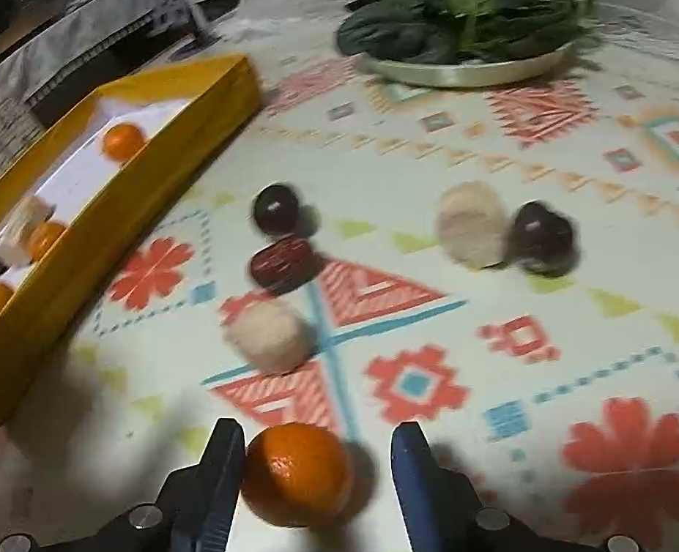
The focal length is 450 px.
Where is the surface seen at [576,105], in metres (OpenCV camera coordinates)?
(0.153, -0.113, 0.247)

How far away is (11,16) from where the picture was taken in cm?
95.7

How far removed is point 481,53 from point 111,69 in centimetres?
195.6

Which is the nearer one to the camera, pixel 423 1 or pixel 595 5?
pixel 423 1

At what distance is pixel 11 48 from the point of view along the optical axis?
998 millimetres

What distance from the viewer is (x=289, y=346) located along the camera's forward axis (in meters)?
0.166

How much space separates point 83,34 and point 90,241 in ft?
4.597

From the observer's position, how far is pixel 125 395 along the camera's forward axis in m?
0.186

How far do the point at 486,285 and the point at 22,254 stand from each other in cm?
31.1

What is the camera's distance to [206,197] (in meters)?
0.273

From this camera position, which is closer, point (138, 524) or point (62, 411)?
point (138, 524)

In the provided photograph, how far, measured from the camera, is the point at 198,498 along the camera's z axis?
0.078m

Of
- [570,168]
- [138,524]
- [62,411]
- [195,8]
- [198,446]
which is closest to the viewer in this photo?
[138,524]

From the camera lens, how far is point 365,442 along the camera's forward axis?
0.480 feet

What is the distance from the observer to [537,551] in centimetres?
6.6

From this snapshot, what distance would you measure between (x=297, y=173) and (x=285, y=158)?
2.3cm

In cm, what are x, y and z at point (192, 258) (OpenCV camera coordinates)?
(-8.0, -1.0, 23.5)
